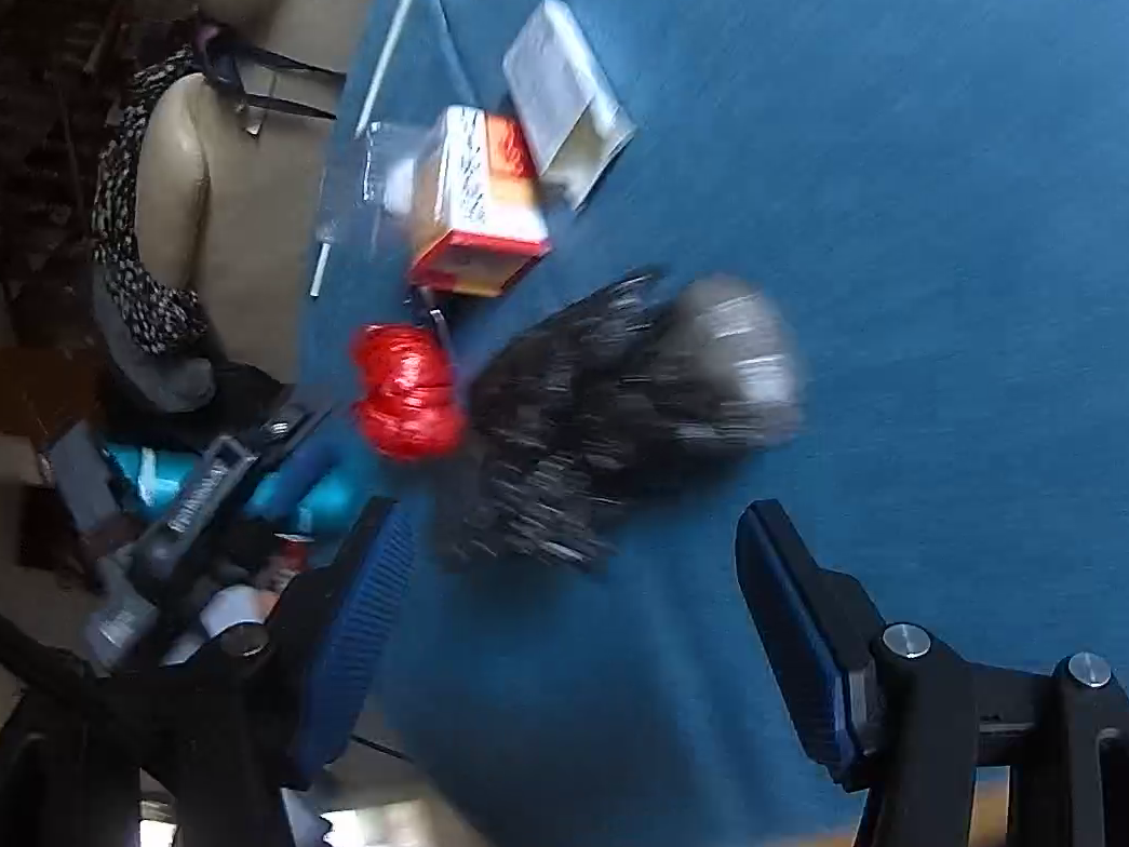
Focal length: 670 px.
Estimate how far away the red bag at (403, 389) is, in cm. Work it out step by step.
Actual size: about 8.2 cm
Endpoints: (390, 324), (419, 463)
Size in pixels = sqrt((419 - 390)^2 + (463 - 324)^2) = 142 px
Depth = focal length * actual size / size in pixels = 670 * 8.2 / 142 = 38.7 cm
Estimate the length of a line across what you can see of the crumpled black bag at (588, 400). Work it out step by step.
Actual size: about 8.4 cm
Endpoints: (538, 323), (653, 500)
Size in pixels = sqrt((653 - 538)^2 + (500 - 323)^2) = 211 px
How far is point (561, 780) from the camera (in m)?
0.271
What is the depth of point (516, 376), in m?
0.271
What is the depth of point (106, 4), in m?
3.519
